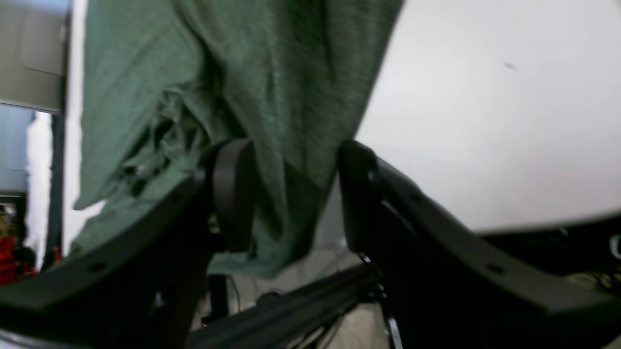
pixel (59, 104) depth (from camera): 65.1cm
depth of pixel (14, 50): 61.8cm
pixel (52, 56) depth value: 66.6cm
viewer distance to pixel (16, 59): 61.7cm
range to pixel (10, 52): 61.2cm
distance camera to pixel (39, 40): 65.3cm
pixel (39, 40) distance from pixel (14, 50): 5.9cm
